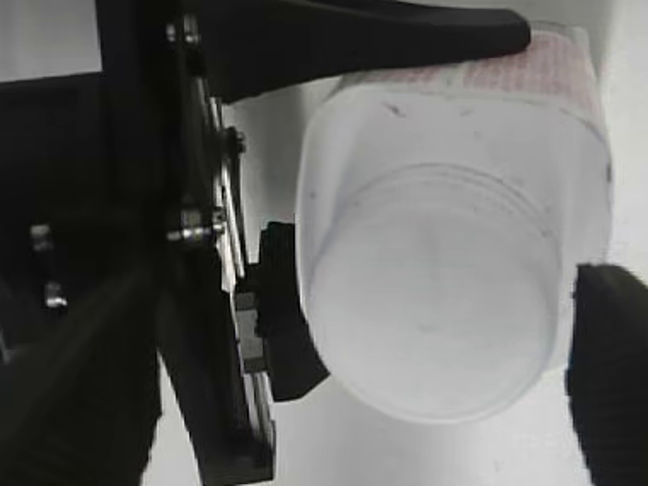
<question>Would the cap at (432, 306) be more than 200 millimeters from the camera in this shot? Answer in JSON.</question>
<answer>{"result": false}</answer>
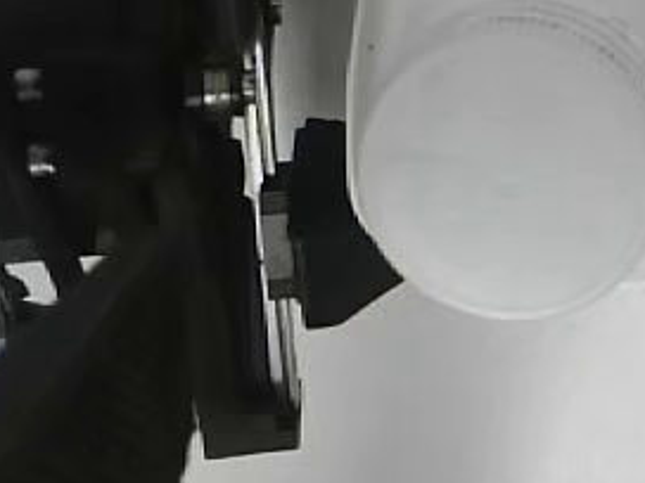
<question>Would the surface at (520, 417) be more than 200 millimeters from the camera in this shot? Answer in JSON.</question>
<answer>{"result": true}</answer>
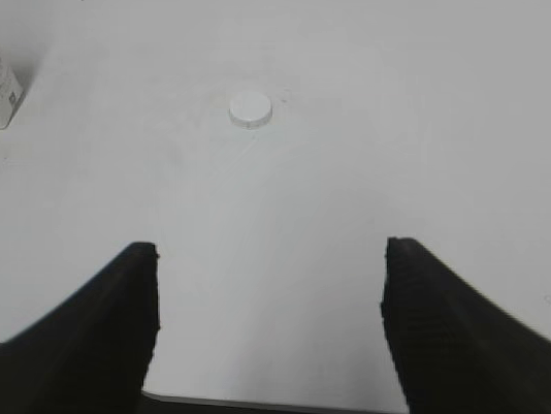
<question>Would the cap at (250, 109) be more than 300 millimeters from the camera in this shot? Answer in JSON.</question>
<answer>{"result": true}</answer>
